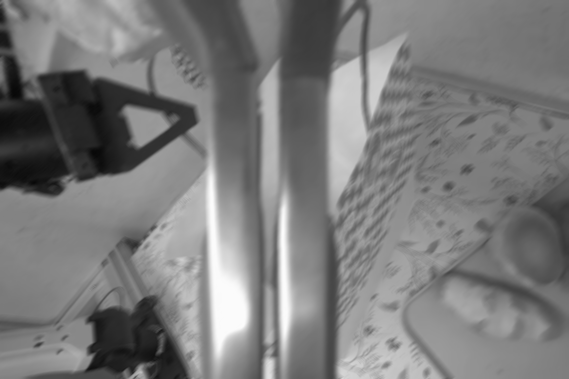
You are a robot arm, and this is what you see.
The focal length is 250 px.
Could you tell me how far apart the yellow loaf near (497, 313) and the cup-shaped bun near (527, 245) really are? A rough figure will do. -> 0.09 metres
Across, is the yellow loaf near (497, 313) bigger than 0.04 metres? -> yes
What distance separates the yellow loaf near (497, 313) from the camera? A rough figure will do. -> 0.31 metres
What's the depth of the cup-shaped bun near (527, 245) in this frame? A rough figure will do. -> 0.31 metres
